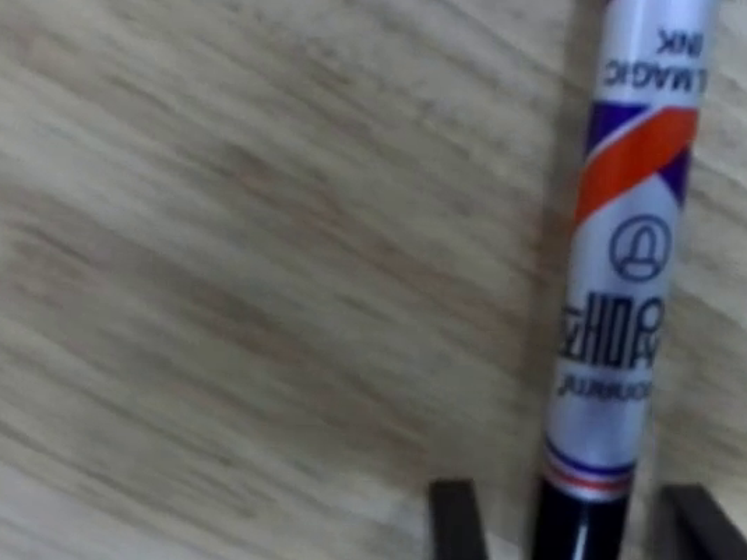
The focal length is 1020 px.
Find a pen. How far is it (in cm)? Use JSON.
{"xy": [617, 271], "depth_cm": 14.8}
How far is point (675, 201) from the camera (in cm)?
14.7
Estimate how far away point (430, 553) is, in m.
0.147
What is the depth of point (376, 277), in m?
0.160
